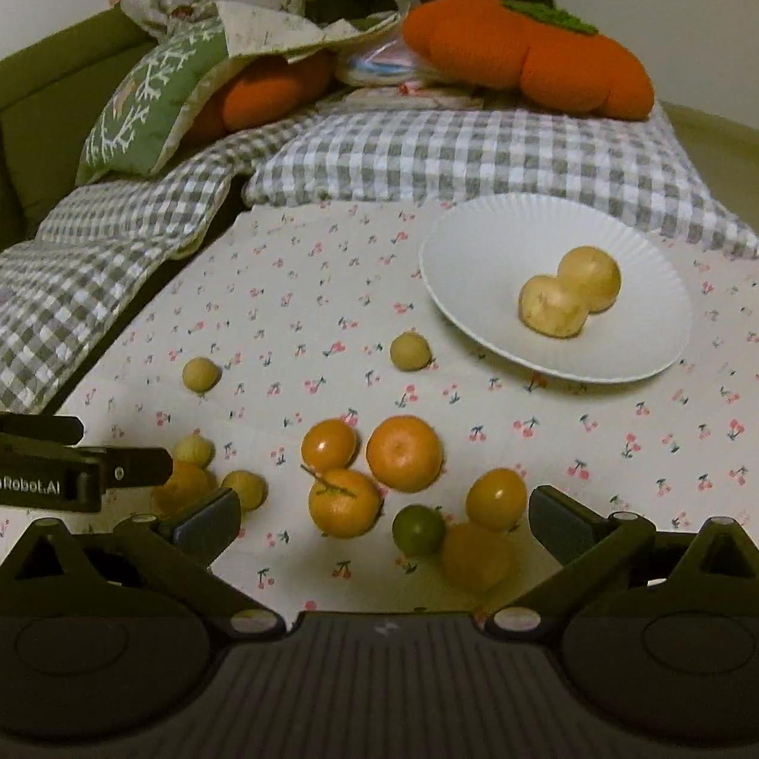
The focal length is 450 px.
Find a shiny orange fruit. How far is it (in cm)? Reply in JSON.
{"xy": [403, 451], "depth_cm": 23.9}
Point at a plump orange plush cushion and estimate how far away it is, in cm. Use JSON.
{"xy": [479, 42], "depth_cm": 41.4}
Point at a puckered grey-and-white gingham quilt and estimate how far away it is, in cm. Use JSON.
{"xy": [633, 172], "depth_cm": 37.4}
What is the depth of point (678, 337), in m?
0.265
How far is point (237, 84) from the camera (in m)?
0.562
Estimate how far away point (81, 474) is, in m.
0.137
